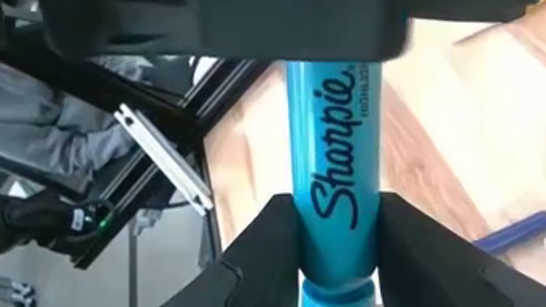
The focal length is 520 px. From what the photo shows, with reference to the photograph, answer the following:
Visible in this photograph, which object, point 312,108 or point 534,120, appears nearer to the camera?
point 312,108

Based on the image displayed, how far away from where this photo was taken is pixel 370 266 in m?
0.10

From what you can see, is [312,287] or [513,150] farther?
[513,150]

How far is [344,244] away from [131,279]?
8.330ft

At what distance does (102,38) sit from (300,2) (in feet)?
0.17

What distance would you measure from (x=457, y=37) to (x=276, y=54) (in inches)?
13.76

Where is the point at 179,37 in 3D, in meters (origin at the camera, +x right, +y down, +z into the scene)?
(-0.015, -0.019, 0.085)

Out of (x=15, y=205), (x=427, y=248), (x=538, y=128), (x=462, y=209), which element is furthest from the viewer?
(x=15, y=205)

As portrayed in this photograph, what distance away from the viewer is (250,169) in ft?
1.75

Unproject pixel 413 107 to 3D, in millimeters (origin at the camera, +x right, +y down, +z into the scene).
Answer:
(108, -36, 395)

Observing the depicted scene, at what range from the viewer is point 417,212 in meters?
0.10

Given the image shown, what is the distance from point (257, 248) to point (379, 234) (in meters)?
0.03

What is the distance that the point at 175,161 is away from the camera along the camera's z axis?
22.51 inches

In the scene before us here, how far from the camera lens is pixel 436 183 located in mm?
353

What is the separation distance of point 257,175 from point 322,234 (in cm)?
42.4

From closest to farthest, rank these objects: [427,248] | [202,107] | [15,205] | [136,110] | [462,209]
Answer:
1. [427,248]
2. [462,209]
3. [136,110]
4. [202,107]
5. [15,205]

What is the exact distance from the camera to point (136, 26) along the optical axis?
93 mm

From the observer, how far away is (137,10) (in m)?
0.09

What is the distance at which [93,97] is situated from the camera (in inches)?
21.94

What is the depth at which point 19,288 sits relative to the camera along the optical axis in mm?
3424

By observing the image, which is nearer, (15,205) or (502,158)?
(502,158)

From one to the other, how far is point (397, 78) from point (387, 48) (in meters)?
0.37

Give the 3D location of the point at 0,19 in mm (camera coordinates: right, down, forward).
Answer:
(-65, -32, 123)
